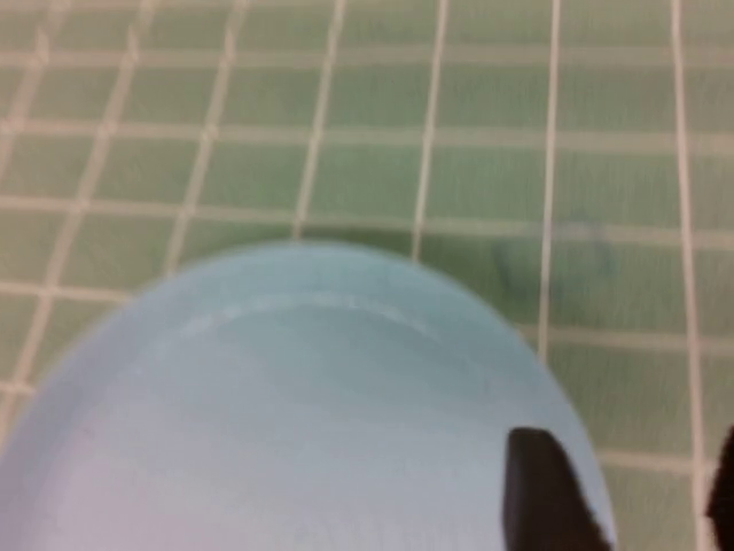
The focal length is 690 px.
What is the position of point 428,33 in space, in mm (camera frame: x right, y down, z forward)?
(31, -110, 306)

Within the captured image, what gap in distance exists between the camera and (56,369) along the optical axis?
249 millimetres

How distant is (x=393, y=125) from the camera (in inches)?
11.37

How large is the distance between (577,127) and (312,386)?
148mm

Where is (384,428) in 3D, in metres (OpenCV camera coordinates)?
(0.009, 0.049, 0.235)

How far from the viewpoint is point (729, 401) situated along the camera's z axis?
23.2 centimetres

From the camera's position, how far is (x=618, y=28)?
0.296 metres

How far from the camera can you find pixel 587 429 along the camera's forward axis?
233 millimetres

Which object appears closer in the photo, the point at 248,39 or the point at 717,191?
the point at 717,191

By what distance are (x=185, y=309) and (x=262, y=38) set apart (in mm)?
136

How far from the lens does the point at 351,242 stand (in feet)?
0.879

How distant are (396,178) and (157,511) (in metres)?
0.152

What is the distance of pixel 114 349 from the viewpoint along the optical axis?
25.4 cm

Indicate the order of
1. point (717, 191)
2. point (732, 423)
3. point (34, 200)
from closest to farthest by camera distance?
point (732, 423), point (717, 191), point (34, 200)

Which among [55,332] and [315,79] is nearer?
[55,332]

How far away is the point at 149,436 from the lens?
245 mm

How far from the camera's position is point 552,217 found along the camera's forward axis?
0.870 feet

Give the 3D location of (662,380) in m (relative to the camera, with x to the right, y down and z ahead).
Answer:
(0.103, 0.033, 0.237)

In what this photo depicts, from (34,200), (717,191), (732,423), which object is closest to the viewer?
(732,423)

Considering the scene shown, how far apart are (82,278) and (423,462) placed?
0.152 meters

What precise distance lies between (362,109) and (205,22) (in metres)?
0.092

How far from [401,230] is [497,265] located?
0.039 meters

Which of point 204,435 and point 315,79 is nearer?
point 204,435
